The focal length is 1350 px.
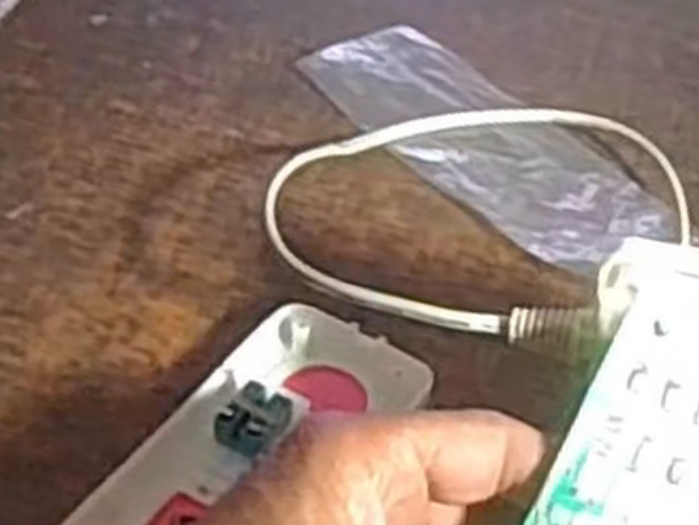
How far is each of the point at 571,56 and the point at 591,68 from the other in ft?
0.038

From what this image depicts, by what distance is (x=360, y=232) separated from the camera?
51.4 cm

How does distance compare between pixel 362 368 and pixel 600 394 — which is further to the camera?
pixel 362 368

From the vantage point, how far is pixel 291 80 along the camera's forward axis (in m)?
0.577

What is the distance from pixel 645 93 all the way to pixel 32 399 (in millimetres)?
299

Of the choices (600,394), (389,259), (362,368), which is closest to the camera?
(600,394)

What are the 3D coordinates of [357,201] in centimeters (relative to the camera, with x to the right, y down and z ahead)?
(0.3, -2.4, 52.5)

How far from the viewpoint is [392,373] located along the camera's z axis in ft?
1.476

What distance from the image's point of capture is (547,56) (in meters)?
0.606

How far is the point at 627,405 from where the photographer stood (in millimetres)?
346

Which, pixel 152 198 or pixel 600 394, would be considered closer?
pixel 600 394

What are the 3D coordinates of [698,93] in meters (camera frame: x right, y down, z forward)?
(0.155, -0.075, 0.592)

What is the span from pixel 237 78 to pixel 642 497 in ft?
0.981

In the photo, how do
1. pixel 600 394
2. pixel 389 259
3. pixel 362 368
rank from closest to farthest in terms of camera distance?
1. pixel 600 394
2. pixel 362 368
3. pixel 389 259

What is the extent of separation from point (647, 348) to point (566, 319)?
0.093 feet

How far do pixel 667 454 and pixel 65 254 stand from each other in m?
0.246

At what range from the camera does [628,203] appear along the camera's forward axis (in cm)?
52.6

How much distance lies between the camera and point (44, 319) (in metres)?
0.473

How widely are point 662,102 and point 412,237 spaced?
0.147m

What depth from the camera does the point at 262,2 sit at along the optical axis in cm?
61.7

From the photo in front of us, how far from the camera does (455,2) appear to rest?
24.88 inches

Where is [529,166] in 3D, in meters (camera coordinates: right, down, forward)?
(0.073, -0.039, 0.543)

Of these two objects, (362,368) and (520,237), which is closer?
(362,368)
